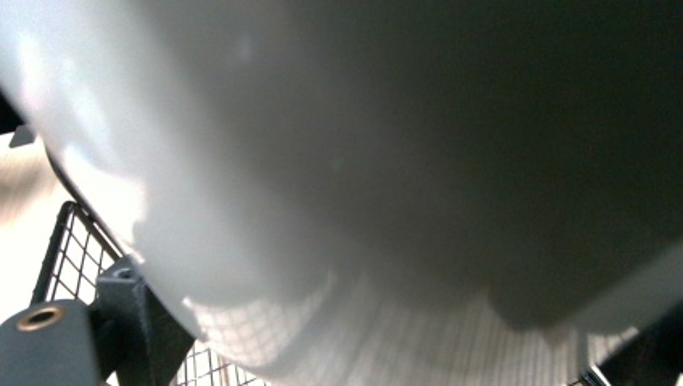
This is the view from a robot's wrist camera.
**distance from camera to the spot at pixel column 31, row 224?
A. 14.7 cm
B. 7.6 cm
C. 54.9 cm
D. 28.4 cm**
D

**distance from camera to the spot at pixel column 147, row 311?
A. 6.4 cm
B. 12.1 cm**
A

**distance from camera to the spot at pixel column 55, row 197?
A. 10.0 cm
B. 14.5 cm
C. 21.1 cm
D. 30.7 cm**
D

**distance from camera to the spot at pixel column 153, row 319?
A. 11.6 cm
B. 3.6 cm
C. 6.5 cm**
C

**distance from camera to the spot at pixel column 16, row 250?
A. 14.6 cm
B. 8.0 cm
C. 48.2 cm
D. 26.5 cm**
D

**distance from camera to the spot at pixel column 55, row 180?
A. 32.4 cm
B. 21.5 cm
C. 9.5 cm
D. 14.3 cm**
A

